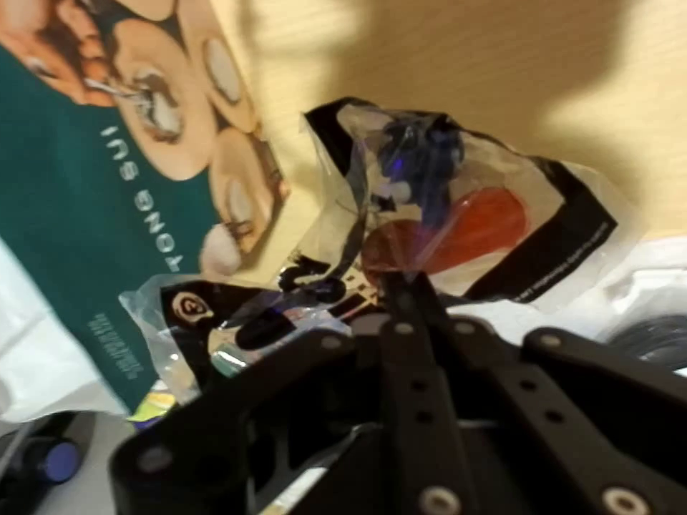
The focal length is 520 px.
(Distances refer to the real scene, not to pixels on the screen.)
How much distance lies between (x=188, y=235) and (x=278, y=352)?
0.789 feet

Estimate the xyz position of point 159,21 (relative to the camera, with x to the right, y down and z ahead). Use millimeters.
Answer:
(-120, -154, 336)

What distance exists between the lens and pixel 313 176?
18.45 inches

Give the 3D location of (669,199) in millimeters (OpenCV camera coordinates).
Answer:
(237, -42, 398)

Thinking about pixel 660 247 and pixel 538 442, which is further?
pixel 660 247

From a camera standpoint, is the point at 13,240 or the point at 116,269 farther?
the point at 116,269

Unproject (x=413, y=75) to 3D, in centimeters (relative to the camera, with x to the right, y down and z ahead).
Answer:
(5.2, -13.7, 39.8)

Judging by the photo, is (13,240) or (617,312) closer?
(13,240)

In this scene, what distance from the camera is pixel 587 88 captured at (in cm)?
37.2

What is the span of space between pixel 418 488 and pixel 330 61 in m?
0.383

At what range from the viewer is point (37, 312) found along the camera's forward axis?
13.68 inches

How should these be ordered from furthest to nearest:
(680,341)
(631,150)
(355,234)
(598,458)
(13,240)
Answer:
(680,341) > (631,150) > (13,240) > (355,234) > (598,458)

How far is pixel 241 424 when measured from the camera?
93 mm

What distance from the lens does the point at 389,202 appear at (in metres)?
0.173

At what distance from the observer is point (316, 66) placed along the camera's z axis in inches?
16.20

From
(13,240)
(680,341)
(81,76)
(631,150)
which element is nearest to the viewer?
(13,240)

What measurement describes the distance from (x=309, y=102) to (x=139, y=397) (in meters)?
0.265

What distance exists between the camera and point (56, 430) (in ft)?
4.101

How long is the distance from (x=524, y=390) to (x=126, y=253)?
0.803ft

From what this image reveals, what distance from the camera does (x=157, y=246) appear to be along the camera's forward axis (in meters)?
0.310

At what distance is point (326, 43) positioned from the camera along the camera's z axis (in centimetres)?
39.9

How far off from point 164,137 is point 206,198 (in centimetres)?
5.1

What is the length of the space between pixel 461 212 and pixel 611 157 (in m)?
0.275
